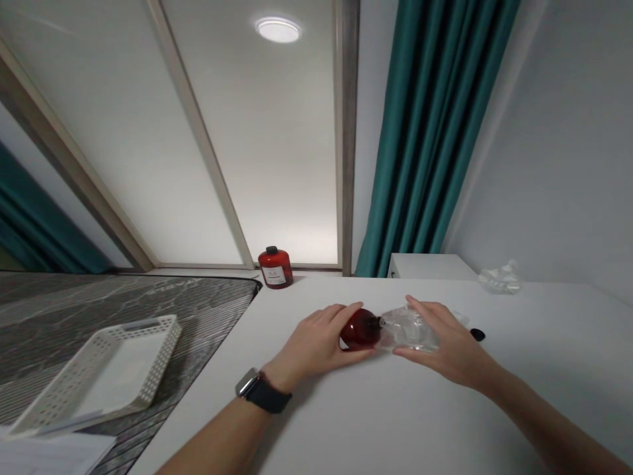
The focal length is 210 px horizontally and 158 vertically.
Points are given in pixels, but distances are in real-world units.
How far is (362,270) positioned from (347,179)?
829 mm

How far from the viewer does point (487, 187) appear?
1.002 metres

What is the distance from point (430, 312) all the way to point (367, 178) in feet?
3.810

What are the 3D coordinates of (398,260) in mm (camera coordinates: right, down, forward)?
(492, 180, 1171)

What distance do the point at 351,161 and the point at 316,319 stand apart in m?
1.094

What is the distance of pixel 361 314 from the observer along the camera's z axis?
0.304 meters

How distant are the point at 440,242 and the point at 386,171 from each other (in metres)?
0.690

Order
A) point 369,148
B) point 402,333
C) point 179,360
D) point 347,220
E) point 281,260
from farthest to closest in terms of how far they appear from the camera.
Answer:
1. point 347,220
2. point 369,148
3. point 179,360
4. point 281,260
5. point 402,333

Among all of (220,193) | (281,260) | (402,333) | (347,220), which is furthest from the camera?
(220,193)

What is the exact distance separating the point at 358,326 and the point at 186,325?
2.196 feet

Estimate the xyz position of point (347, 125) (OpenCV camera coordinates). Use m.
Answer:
(0.156, -0.731, 1.022)

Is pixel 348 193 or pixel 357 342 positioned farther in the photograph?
pixel 348 193

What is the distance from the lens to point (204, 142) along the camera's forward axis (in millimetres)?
1307

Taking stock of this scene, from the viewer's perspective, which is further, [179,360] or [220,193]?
[220,193]

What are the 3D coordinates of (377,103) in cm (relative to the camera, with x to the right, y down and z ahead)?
(29.9, -86.2, 99.0)

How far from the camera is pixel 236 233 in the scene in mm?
1750

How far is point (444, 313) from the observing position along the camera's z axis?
264mm

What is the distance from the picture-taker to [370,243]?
1.271 metres

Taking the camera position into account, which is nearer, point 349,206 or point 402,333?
point 402,333

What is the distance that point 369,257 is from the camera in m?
1.341

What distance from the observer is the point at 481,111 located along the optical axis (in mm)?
753

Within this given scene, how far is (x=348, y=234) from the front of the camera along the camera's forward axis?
1.391 metres

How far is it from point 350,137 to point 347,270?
1.155m
